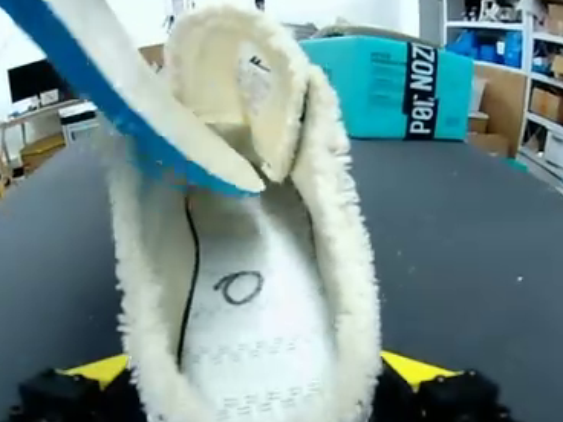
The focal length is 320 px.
Q: Give me the depth of the spot at (77, 225).
(a) 0.222 metres (b) 0.435 metres
A: a
Q: Judging from the image, how far is the spot at (77, 225) from the spot at (517, 324)?
(a) 0.508 metres (b) 0.310 metres
A: b
Q: How much distance lies between the fleecy tongue at pixel (259, 95) and the spot at (69, 350), point to point?
(a) 0.062 metres (b) 0.092 metres (c) 0.138 metres
A: c
Q: How much farther away does the fleecy tongue at pixel (259, 95) sit than the spot at (344, 282)?
(a) 0.031 metres (b) 0.053 metres
A: a
Q: Along the camera's viewing axis, how much farther is the spot at (344, 37) than the spot at (69, 350)?
(a) 0.183 metres (b) 0.279 metres
A: b
Q: So how far away from us is the spot at (6, 335) in this picture?
(a) 0.115 metres (b) 0.058 metres (c) 0.015 metres (d) 0.029 metres
A: a
Q: In terms of depth, which comes first from the camera: the spot at (14, 81) or the spot at (517, 324)?
(a) the spot at (517, 324) (b) the spot at (14, 81)
A: a
